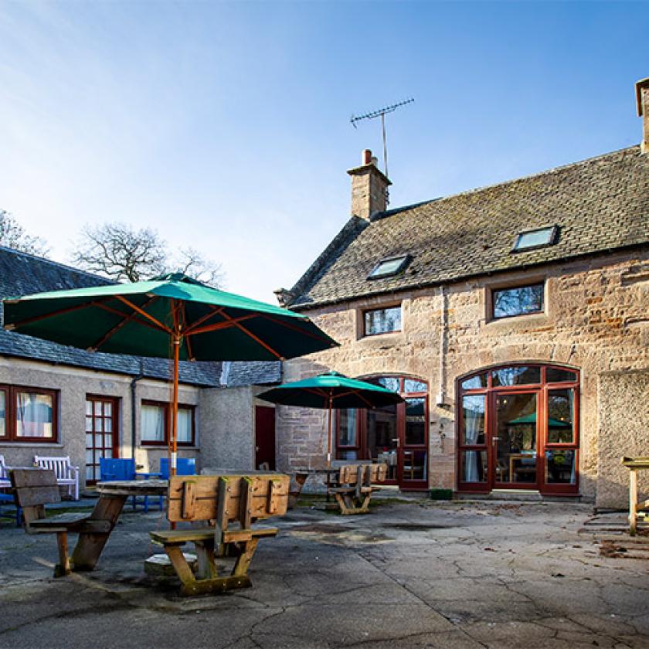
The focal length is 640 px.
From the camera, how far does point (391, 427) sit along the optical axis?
1480 centimetres

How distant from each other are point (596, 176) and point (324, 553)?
38.4 feet

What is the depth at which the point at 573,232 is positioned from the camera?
13055 millimetres

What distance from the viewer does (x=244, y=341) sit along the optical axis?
7.38m

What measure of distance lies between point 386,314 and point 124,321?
9.14 meters

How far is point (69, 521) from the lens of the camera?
5.55m

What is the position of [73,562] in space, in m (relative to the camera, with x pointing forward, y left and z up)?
(5.59, 2.18, -2.06)

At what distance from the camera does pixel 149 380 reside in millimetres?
15406

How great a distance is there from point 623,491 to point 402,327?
19.6 feet

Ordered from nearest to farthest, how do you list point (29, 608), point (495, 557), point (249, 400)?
1. point (29, 608)
2. point (495, 557)
3. point (249, 400)

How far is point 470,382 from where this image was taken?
1366 centimetres

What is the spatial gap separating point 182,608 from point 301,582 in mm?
1165

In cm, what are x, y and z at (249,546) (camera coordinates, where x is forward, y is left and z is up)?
(510, 60, -176)

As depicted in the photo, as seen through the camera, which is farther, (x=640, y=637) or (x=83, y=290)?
(x=83, y=290)

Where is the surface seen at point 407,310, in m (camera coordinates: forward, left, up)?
(14.57, -1.88, 0.32)

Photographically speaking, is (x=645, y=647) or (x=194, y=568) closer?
(x=645, y=647)

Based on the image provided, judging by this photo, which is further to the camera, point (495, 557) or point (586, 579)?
point (495, 557)

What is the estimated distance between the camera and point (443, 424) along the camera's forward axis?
13.7 metres

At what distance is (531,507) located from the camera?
37.5 feet

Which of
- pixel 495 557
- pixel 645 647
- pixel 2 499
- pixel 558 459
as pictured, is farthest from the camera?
pixel 558 459

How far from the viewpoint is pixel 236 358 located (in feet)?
24.9

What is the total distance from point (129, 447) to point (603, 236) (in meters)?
11.0

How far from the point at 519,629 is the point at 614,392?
7.22m
